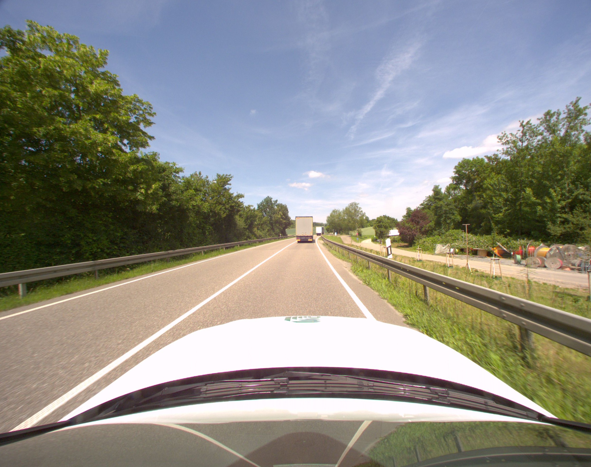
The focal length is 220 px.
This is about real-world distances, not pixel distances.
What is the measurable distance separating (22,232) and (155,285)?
601 centimetres

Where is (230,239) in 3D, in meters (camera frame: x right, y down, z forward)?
(-8.87, 0.87, 28.51)

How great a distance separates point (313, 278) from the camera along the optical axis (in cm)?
744

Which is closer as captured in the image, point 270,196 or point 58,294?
point 58,294

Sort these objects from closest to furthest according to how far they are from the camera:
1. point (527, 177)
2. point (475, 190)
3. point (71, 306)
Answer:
point (71, 306) < point (527, 177) < point (475, 190)

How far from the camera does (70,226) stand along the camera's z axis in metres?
9.37

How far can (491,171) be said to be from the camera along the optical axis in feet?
127

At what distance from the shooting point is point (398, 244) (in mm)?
60225

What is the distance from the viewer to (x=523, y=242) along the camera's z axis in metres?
30.8

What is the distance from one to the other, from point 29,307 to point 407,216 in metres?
69.0

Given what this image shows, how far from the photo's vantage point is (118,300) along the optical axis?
524 centimetres

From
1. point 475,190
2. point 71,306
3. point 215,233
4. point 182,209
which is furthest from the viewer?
point 475,190

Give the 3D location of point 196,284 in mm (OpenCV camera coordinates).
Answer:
(-3211, 1599, 6878)

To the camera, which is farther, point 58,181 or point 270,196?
point 270,196

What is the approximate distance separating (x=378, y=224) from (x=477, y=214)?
99.9 ft

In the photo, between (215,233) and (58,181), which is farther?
(215,233)

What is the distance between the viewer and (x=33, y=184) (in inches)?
321

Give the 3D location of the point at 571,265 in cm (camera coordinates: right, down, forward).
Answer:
(2787, 340, 2265)

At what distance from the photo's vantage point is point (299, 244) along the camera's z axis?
29.9 m

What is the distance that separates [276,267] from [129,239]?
9017 millimetres

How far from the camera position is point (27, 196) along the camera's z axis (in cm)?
787

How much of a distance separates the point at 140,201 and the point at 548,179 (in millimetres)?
45581

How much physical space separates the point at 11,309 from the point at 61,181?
5.69m
